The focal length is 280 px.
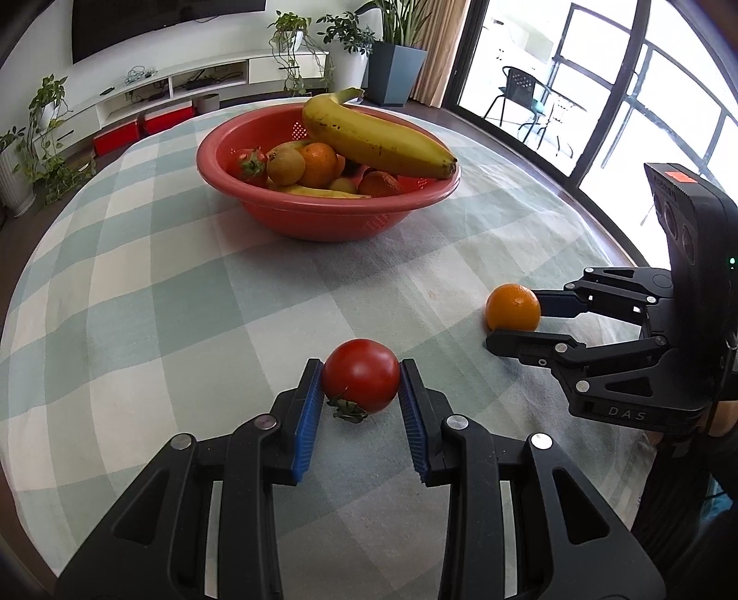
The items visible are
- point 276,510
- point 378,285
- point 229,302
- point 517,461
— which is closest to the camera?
point 517,461

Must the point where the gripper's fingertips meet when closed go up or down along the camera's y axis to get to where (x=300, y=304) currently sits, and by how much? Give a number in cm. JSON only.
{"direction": "up", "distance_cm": 2.9}

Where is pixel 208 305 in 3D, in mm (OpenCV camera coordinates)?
(-89, 6, 151)

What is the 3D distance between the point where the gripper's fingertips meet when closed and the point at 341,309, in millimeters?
46

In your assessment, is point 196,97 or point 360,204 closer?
point 360,204

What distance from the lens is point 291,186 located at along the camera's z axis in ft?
0.581

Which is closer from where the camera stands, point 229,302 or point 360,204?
point 360,204

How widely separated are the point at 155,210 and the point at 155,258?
0.213 feet

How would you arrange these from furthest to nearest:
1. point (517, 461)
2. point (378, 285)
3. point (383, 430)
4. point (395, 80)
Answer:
point (395, 80) > point (378, 285) > point (383, 430) > point (517, 461)

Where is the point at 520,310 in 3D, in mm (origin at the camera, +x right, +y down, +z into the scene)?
(96, 9, 151)

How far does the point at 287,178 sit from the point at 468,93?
287.8cm

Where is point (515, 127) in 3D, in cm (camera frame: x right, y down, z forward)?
(143.0, -154.7, 199.9)

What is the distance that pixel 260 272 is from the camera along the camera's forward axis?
0.565 feet

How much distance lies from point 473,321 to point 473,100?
9.523 feet

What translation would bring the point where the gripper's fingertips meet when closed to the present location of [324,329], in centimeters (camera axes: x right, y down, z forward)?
(-1.9, -1.6, 2.6)

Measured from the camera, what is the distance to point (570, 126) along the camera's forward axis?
165.2cm

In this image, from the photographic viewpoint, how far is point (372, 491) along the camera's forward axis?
108mm

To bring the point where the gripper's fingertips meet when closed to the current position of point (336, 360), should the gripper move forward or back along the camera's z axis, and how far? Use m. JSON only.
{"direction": "back", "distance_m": 0.023}

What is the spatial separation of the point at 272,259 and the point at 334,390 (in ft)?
0.351

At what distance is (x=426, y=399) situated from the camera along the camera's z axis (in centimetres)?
8.8

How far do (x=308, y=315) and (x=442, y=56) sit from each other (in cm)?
263.0

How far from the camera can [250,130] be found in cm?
20.9

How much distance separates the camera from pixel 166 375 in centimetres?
12.1

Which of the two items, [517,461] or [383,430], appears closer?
[517,461]

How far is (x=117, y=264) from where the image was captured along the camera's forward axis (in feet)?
0.500

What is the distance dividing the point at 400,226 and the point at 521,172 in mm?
300

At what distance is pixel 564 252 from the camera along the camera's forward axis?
0.816 ft
